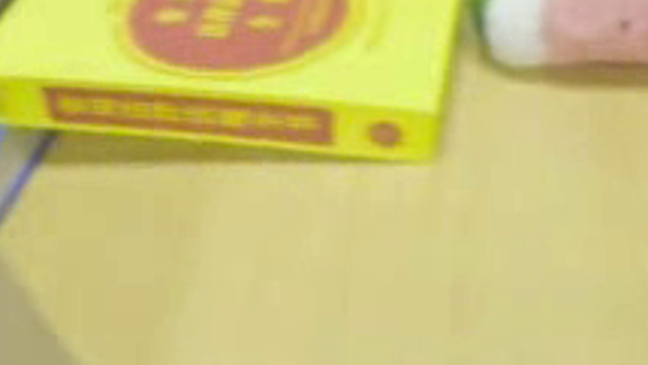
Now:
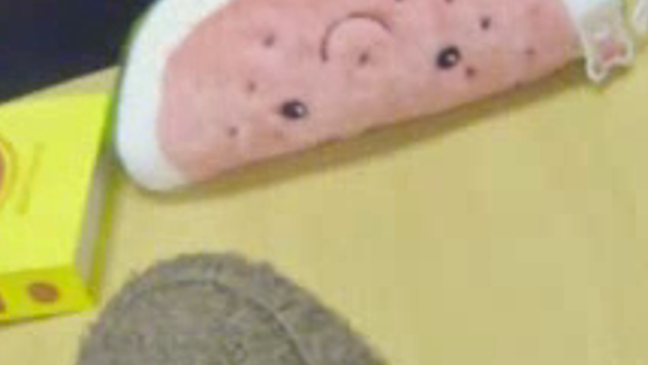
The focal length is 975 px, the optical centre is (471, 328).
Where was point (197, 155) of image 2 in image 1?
[577, 39]
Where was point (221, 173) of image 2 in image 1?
[588, 63]
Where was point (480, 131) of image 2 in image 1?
out of view
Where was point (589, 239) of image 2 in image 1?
out of view
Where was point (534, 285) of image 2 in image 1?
out of view
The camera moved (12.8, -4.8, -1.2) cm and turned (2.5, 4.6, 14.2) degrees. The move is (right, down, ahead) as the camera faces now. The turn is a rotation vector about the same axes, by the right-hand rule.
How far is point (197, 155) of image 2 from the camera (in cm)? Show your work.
Match in image 1: (577, 39)
Lens distortion: too large to triangulate
Estimated depth ≈ 53.2 cm
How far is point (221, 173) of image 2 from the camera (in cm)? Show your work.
Match in image 1: (588, 63)
Lens distortion: too large to triangulate
Estimated depth ≈ 55.3 cm
